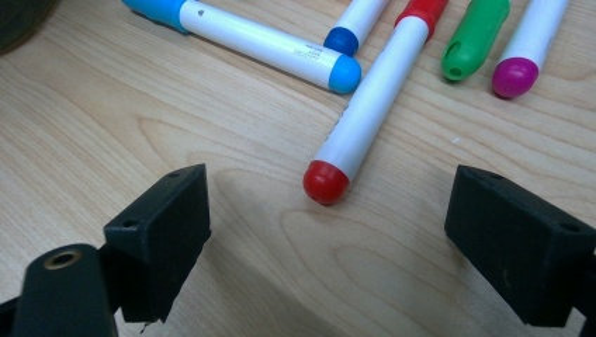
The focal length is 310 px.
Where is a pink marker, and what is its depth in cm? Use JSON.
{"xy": [517, 68], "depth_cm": 11.7}
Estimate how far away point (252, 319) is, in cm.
9.2
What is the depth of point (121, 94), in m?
0.138
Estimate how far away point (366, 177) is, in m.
0.112
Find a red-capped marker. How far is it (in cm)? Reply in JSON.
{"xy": [329, 174], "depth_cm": 9.9}
